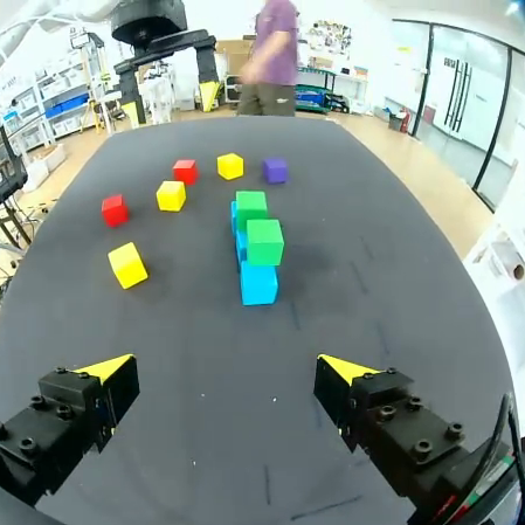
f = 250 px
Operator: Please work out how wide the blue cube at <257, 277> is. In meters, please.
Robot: 0.031
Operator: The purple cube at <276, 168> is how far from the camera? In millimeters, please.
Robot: 345
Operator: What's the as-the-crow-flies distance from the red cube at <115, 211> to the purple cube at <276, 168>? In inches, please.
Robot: 9.4
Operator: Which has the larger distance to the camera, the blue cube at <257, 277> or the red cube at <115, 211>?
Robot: red cube
